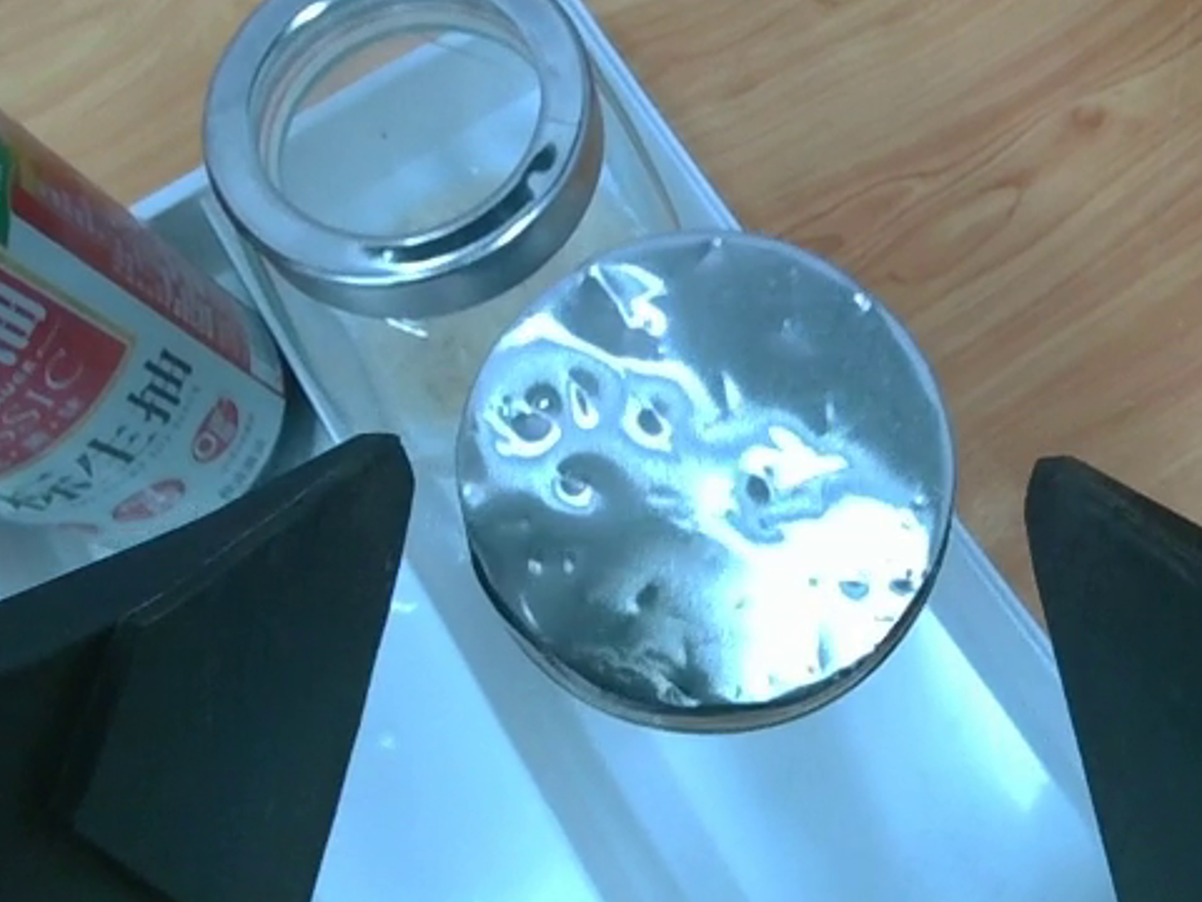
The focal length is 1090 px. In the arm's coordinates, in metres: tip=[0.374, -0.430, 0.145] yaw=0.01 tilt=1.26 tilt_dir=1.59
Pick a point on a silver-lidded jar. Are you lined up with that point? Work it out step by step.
Silver-lidded jar: pixel (429, 171)
Where the gripper would land, going straight down: (712, 473)
Gap right in the image: about -0.084 m
Gap up in the image: about 0.113 m
Image right, in the arm's axes = (cos(yaw), sin(yaw)) = (cos(0.01), sin(0.01)) = (1.000, 0.010)
Image up, in the arm's axes = (-sin(yaw), cos(yaw)) = (-0.010, 1.000)
Move = gap right * image right + gap up * image up = -0.084 * (1.000, 0.010) + 0.113 * (-0.010, 1.000) = (-0.085, 0.112) m
Goal = tip + move = (0.374, -0.430) + (-0.085, 0.112) = (0.289, -0.318) m
Length of the move = sqrt((-0.085)^2 + 0.112^2) = 0.141 m
Lined up (within 0.02 m)? 0.141 >= 0.02, so no
